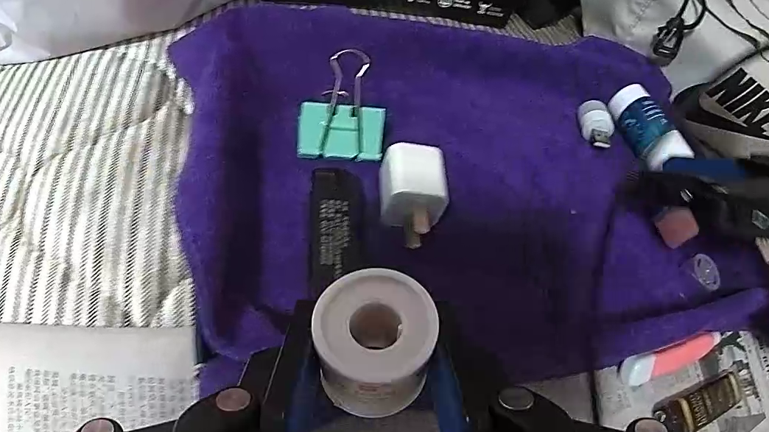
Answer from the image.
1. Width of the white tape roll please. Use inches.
1.0
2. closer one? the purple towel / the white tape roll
white tape roll
